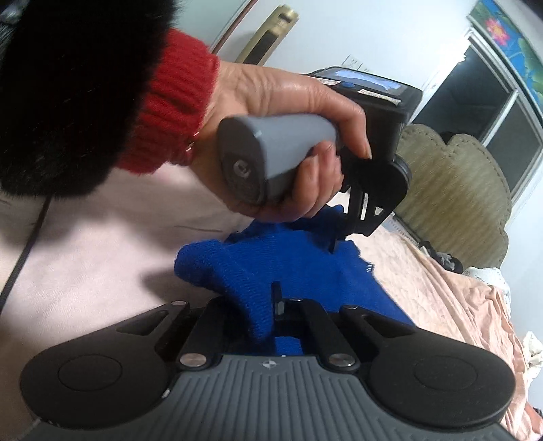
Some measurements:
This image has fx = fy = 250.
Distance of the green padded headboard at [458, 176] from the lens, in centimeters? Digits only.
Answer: 121.0
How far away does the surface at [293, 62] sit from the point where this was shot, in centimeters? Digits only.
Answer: 120.9
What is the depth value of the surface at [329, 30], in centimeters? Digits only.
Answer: 109.3
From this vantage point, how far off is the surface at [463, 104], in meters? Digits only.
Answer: 1.119
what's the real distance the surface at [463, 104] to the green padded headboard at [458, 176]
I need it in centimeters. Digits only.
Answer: 49.3
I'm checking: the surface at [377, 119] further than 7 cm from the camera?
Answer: Yes.
